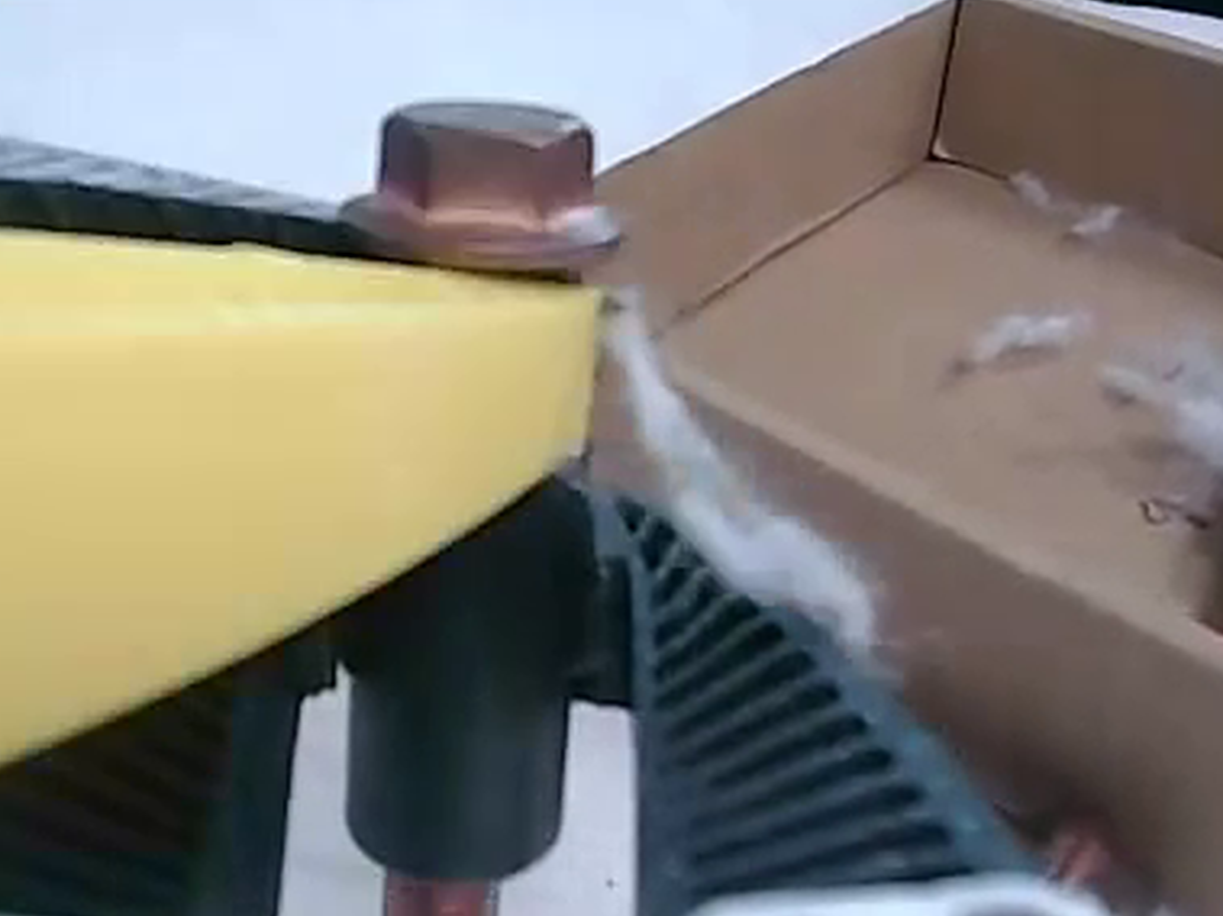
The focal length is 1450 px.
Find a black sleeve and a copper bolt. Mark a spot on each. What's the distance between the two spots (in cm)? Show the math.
Black sleeve: at (463, 720), depth ~ 11.9 cm
Copper bolt: at (485, 185), depth ~ 11.5 cm
Offset in the image plane ~ 4.4 cm
Depth offset = 11.9 - 11.5 = 0.4 cm
Straight-line distance = sqrt(offset in the image plane**2 + depth offset**2) = sqrt(4.4**2 + 0.4**2) = 4.4 cm
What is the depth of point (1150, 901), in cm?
18.3
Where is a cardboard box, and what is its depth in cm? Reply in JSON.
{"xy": [814, 156], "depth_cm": 31.9}
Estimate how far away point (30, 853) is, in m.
0.086
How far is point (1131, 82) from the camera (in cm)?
30.3
